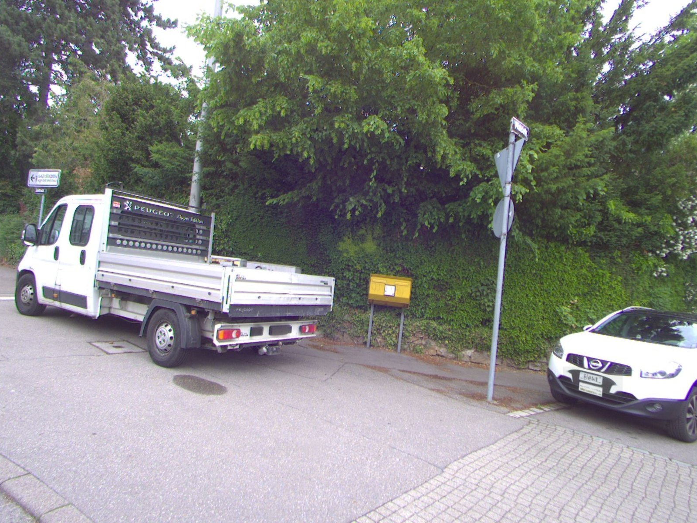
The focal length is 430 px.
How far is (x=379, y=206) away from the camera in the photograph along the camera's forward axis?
7.78 metres

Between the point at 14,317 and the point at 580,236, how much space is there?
10.6 m

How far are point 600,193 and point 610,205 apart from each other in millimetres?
295

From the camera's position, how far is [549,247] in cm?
891

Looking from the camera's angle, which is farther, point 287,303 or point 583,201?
point 583,201

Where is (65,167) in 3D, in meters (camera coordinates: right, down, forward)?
(-8.84, -2.82, 13.48)

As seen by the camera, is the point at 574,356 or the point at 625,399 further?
the point at 574,356

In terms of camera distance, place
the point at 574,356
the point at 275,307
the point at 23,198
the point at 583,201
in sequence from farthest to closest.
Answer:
the point at 23,198, the point at 583,201, the point at 574,356, the point at 275,307

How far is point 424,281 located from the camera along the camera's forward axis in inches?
349

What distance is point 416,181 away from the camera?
8264 millimetres

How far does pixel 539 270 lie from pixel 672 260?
148 inches

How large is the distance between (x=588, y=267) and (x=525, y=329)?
190 cm

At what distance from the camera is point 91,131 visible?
12829mm

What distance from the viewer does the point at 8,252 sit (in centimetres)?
1531

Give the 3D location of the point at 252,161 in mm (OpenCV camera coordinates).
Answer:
(-1885, -1892, 8495)

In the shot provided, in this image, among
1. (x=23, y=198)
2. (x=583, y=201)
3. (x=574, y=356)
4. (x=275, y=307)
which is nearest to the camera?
(x=275, y=307)

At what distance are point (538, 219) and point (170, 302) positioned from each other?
269 inches

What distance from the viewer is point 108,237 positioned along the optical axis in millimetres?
6582

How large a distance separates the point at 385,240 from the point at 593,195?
14.1 feet

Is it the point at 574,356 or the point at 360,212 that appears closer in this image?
the point at 574,356

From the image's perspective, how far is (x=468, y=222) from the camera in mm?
8845

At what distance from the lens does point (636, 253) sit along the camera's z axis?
9444mm

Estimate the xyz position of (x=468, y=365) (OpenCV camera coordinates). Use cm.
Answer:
(242, 204, 868)
